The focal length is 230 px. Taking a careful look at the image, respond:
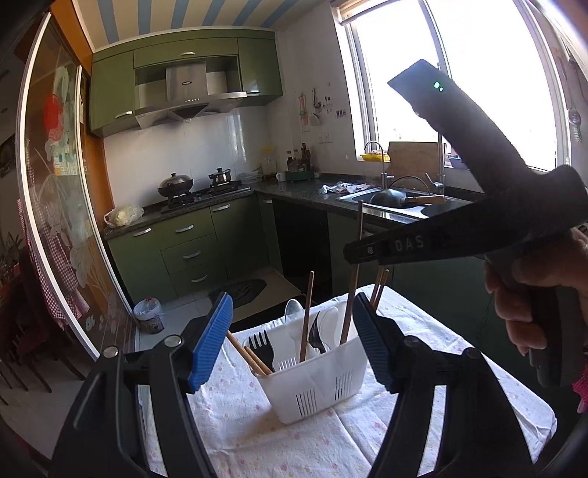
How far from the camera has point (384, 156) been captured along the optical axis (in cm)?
129.6

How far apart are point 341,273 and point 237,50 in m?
2.062

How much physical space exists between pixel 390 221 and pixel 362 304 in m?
0.723

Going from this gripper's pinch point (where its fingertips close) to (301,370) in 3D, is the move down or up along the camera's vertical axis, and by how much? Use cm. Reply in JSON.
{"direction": "down", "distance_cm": 9.7}

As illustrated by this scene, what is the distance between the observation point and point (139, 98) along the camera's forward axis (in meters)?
1.450

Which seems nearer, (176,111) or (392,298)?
(392,298)

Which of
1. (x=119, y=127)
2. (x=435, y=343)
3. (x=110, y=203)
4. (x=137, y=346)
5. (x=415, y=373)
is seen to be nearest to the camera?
(x=415, y=373)

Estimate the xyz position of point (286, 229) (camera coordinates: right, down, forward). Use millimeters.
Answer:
(-37, -74, 1541)

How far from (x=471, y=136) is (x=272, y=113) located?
242.7 centimetres

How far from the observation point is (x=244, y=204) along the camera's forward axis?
179.3cm

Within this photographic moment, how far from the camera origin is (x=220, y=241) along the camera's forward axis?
70.14 inches

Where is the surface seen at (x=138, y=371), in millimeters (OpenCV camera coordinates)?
(-62, 53, 65)

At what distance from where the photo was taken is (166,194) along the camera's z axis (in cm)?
162.0

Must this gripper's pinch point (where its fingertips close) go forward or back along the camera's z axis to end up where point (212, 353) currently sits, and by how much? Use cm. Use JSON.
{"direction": "back", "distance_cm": 3.8}

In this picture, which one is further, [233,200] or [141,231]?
[233,200]

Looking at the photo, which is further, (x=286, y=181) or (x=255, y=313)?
(x=286, y=181)

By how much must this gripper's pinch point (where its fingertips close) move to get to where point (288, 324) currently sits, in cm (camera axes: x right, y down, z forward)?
(-0.4, 6.4, 12.5)

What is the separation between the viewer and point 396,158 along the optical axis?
47.46 inches

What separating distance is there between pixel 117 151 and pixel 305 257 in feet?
6.463

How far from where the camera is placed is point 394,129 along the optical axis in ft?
4.123

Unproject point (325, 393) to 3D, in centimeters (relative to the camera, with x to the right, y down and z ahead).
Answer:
(4.4, 20.0, 24.5)

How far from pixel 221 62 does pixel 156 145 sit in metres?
1.006

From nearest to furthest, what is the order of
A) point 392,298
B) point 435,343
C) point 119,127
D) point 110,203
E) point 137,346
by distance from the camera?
point 435,343
point 392,298
point 137,346
point 119,127
point 110,203

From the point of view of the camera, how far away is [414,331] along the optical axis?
381mm

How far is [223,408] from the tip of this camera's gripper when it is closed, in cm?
30.6

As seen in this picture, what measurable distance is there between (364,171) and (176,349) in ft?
5.326

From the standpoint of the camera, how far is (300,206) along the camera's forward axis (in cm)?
128.1
